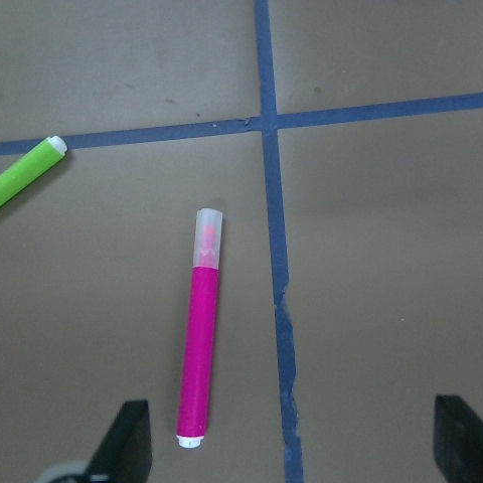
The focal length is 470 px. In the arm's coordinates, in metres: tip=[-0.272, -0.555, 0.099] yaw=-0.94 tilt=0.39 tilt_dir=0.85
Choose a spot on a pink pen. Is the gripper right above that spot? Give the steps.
Pink pen: pixel (199, 336)
Going straight down, the gripper lands at: (295, 398)
Offset right in the picture: about -0.052 m
Offset up in the picture: about 0.034 m
Picture right, in the arm's axes = (cos(yaw), sin(yaw)) = (cos(-0.94), sin(-0.94)) = (0.590, -0.808)
Picture up, in the arm's axes = (-sin(yaw), cos(yaw)) = (0.808, 0.590)
Move = offset right * picture right + offset up * picture up = -0.052 * (0.590, -0.808) + 0.034 * (0.808, 0.590) = (-0.003, 0.062) m
Goal = tip + move = (-0.272, -0.555) + (-0.003, 0.062) = (-0.275, -0.493) m
Length of the move = sqrt((-0.003)^2 + 0.062^2) = 0.062 m
Lined up (within 0.02 m)? 0.062 >= 0.02, so no
